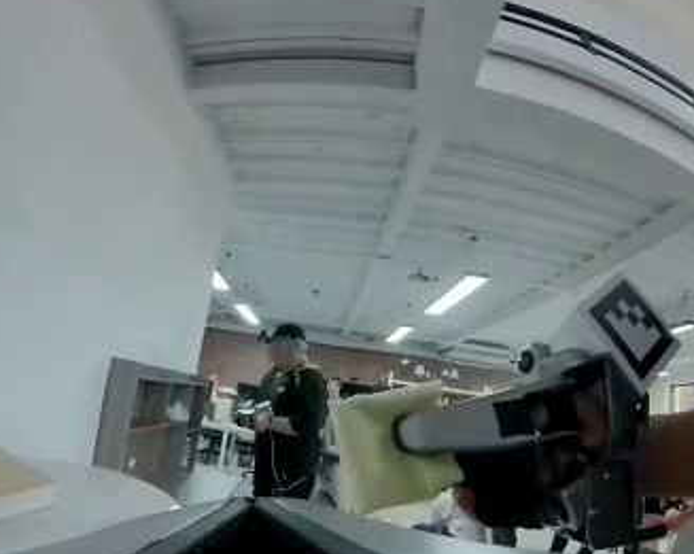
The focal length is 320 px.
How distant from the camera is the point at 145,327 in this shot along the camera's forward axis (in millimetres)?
1209

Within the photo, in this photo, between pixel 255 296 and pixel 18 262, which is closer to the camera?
pixel 18 262

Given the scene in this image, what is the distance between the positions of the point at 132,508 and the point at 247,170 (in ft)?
7.565

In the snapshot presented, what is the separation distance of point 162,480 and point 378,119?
2.299m

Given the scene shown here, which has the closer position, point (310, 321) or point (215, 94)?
point (215, 94)

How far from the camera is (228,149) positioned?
210.5 centimetres

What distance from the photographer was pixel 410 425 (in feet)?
0.609

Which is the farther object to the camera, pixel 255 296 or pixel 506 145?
pixel 255 296

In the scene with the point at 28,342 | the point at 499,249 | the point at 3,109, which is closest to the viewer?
the point at 3,109

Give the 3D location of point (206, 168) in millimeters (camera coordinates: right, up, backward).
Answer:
(-794, 680, -1799)

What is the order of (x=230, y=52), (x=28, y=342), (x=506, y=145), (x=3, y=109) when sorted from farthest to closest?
(x=506, y=145) > (x=230, y=52) > (x=28, y=342) > (x=3, y=109)

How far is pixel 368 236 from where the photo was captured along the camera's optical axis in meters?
3.098

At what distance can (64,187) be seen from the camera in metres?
0.708

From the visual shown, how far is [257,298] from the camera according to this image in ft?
14.314

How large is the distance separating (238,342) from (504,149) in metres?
3.492

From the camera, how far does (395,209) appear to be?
2.502 meters

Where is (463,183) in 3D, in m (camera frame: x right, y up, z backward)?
(0.817, 0.650, -2.328)

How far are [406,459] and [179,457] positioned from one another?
5.475 ft

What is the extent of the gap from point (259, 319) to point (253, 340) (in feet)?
0.984

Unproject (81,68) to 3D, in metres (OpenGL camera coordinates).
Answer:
(-0.736, 0.700, -0.714)

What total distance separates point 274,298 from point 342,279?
1.063m

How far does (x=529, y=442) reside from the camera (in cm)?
16.5

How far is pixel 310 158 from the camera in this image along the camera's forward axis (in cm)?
220.2
